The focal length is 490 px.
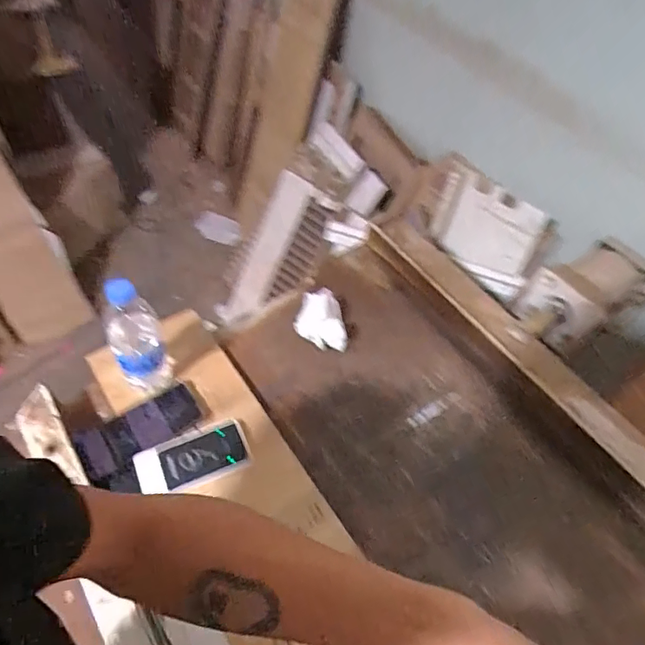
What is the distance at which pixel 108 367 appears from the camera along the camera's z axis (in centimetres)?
73.2

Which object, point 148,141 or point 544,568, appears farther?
point 148,141

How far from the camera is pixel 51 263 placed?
1514 millimetres

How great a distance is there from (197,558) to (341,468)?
0.420 meters

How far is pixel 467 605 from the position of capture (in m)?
0.314

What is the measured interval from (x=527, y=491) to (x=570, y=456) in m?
0.083

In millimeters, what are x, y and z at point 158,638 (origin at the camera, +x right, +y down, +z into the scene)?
(-178, 342, 528)

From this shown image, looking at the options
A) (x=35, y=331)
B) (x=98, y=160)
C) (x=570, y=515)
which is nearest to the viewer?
(x=570, y=515)

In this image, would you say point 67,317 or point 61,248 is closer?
point 61,248

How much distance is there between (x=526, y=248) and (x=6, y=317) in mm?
1519

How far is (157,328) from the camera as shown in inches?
27.37

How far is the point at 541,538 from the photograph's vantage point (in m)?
0.687

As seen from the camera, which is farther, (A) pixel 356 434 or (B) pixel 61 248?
(B) pixel 61 248

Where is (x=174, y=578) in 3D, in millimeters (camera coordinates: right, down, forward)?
(-100, 172, 328)

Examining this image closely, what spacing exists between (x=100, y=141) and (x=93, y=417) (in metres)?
1.173

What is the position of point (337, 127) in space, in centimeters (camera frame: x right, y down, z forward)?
(4.4, -56.1, 140.6)

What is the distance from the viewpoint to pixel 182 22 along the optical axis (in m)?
1.221

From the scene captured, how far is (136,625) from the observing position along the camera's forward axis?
21.95 inches

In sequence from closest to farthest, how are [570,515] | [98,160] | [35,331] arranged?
1. [570,515]
2. [98,160]
3. [35,331]

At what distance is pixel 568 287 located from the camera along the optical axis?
0.852 metres

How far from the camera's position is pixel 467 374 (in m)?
0.799

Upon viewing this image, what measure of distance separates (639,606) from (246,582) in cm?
61.1

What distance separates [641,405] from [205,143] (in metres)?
1.439
